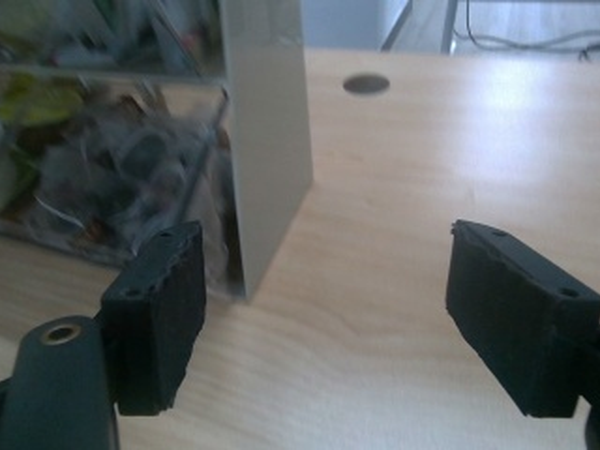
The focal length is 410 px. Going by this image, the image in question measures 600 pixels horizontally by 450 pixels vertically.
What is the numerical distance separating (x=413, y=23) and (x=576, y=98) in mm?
1993

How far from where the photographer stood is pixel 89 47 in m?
0.199

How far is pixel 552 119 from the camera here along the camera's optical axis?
0.362 meters

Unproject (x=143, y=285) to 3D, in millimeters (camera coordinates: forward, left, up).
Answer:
(71, 27, -11)

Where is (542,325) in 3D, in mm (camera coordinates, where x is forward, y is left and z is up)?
(69, -41, -17)

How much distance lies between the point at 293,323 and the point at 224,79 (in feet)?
0.459

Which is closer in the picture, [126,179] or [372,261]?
[126,179]

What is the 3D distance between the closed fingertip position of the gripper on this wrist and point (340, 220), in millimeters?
186

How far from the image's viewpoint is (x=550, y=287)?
6.9cm

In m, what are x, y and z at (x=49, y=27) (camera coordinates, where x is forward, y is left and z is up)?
(0.205, 0.129, 0.102)

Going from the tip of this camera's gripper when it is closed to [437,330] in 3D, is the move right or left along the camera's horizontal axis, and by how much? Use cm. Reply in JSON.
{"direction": "right", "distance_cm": 7.1}

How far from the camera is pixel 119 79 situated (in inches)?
7.71

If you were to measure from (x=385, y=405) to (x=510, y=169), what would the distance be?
21.3cm

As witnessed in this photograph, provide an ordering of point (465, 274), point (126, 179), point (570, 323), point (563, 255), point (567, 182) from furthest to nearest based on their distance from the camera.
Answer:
point (567, 182), point (563, 255), point (126, 179), point (465, 274), point (570, 323)

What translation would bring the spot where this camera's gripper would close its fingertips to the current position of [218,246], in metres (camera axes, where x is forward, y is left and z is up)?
(0.113, 0.052, -0.006)

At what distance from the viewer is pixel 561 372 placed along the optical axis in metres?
0.069

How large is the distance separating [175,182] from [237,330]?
3.67 inches

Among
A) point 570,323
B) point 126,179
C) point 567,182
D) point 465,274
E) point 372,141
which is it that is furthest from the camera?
point 372,141

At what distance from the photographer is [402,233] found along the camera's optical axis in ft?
0.928

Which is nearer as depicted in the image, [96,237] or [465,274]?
[465,274]

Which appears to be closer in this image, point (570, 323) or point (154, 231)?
point (570, 323)

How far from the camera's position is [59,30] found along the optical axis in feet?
0.667

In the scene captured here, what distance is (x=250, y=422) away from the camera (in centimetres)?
20.4

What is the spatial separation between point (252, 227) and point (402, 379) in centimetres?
11.6

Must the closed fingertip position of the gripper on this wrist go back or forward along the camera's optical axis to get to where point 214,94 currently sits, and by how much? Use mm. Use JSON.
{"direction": "forward", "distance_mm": 83}

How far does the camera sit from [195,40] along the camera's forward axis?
177mm

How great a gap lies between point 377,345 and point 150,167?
163mm
